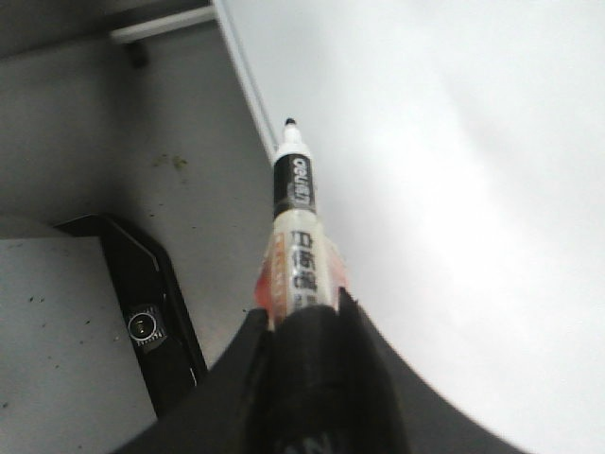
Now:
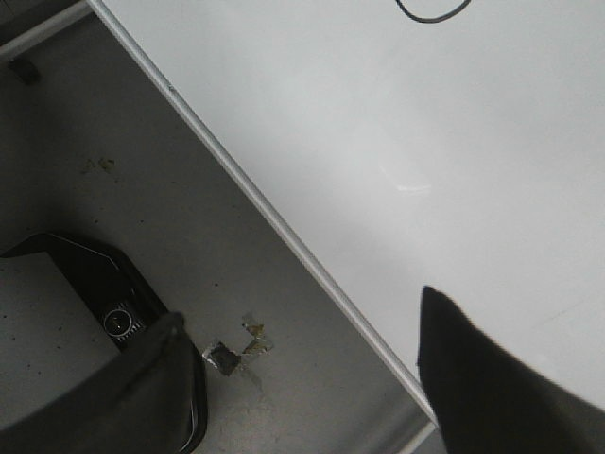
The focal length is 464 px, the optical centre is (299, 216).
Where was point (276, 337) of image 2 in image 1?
hidden
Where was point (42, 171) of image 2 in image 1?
[118, 153]
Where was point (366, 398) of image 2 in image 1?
out of view
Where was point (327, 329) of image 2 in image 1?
hidden
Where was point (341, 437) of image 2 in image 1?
out of view
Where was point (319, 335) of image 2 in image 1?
hidden
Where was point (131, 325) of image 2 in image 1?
[154, 333]
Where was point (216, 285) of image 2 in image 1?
[244, 313]
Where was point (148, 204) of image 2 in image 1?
[205, 214]
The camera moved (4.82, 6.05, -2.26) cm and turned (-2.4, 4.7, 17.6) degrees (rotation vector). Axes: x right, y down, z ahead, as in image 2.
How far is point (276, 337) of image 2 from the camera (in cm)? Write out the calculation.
Same point in image 1: hidden, so can't triangulate
Depth ≈ 110.6 cm
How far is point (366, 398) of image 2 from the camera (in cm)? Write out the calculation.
Same point in image 1: out of view, so can't triangulate
Depth ≈ 110.1 cm
